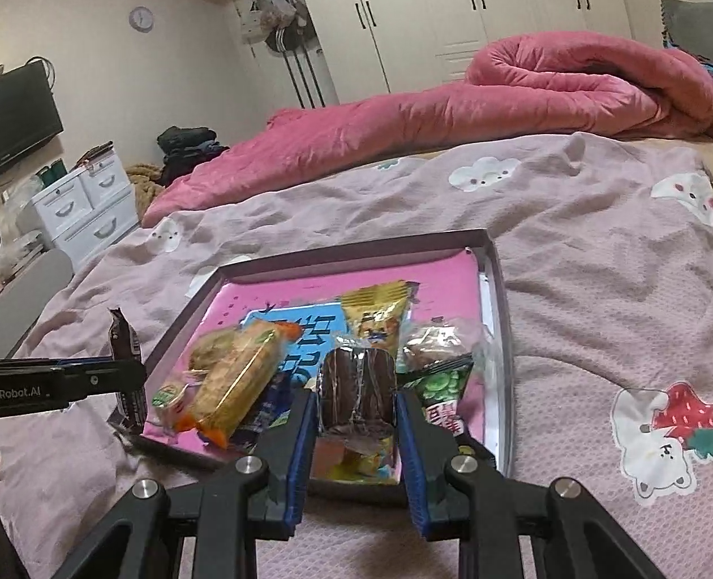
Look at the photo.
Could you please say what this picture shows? A dark robotic gripper holds a brown item in clear wrapping in front of a shallow box of packaged snacks on a bed.
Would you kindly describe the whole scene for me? This is a bedroom, with a shallow dark-rimmed box of assorted wrapped snacks resting on a patterned bedspread and a gripper in the foreground holding a brown wrapped item. Another dark arm reaches in from the left, with a small dark packet at its tip. Behind the box are a bunched-up pink quilt, white cupboards, a small white set of drawers, a wall clock and a dark screen.
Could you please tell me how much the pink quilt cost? I'm sorry, but the price of the quilt can't be told from a photo.
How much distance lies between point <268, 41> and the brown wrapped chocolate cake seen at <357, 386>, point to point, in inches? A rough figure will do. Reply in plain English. Straight line: 142 inches.
